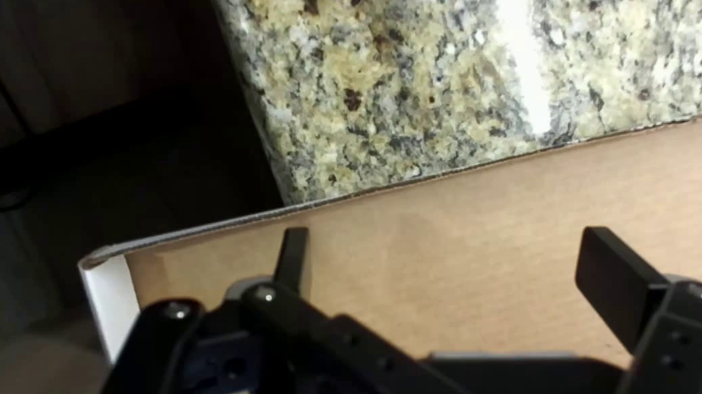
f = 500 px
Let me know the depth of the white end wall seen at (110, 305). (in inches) About 9 inches
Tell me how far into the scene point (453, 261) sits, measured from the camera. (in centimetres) About 26 centimetres
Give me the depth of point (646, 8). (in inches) About 11 inches
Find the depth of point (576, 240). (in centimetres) About 27 centimetres
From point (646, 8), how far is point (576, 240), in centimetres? About 13 centimetres
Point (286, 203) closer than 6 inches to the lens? Nope
